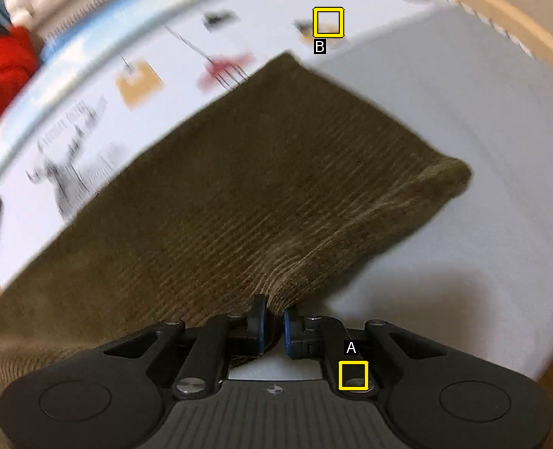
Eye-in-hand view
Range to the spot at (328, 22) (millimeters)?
355 mm
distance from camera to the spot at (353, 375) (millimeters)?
60 mm
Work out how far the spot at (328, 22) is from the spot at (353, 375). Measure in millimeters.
462 mm
